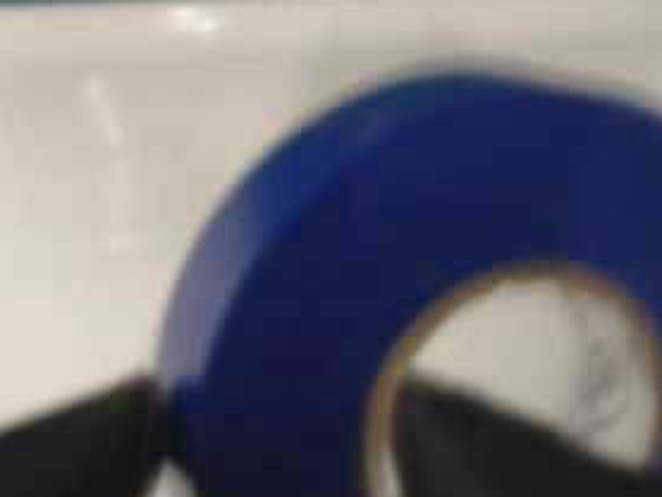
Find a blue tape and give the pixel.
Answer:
(495, 244)

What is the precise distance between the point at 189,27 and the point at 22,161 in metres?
0.033

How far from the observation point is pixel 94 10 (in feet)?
0.756

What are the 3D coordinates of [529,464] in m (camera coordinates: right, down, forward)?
(0.015, 0.017, 0.119)

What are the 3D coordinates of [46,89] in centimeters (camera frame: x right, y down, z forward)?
(-4.2, -2.3, 22.8)

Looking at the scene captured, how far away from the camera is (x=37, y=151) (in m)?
0.239

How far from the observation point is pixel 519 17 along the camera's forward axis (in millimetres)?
248

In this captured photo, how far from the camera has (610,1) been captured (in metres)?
0.253

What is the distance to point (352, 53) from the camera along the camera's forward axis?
9.43 inches

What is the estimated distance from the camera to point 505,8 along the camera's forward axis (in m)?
0.248

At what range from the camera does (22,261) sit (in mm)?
253

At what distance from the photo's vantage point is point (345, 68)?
0.241m
